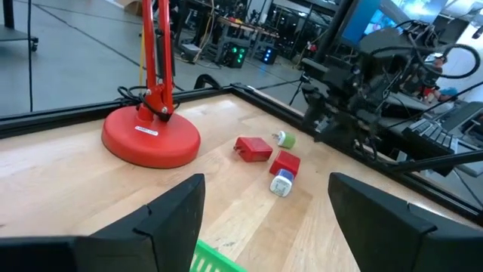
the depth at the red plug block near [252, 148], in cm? 43.2 cm
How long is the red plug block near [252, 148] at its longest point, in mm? 69 mm
